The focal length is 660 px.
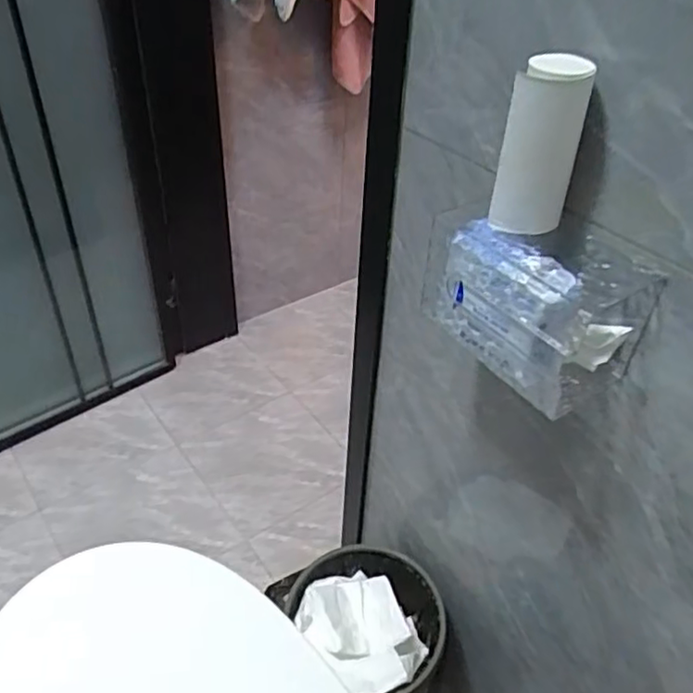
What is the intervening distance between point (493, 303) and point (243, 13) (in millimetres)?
1094

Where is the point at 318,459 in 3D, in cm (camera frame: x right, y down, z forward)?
(-6.5, 26.0, 151.0)

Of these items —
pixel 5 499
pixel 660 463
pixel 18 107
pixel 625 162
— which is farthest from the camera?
pixel 5 499

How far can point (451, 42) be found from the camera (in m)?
0.63

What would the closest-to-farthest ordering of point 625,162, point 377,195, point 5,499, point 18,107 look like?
point 625,162
point 377,195
point 18,107
point 5,499

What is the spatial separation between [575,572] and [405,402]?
0.983 ft

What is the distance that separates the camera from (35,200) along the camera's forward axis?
139.9 centimetres

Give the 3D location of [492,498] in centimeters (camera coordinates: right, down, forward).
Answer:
(23.0, 24.0, 104.0)

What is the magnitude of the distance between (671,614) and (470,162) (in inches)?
19.07

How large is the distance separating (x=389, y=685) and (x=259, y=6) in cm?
132.2

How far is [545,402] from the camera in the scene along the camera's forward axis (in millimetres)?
552

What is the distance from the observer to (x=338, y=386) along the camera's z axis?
5.603 feet

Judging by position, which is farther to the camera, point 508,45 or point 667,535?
point 667,535

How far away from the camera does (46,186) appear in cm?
133.8

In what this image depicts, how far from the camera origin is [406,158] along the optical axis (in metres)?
0.74

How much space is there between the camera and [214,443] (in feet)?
5.04

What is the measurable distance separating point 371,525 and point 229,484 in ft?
1.34

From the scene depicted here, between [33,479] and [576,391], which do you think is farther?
[33,479]

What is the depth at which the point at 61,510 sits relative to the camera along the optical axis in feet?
4.56

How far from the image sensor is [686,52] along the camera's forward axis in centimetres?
46.1

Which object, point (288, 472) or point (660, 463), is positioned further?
point (288, 472)

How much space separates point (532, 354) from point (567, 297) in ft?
0.20

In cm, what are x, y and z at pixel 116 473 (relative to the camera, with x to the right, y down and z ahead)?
(-51.4, 28.4, 147.2)
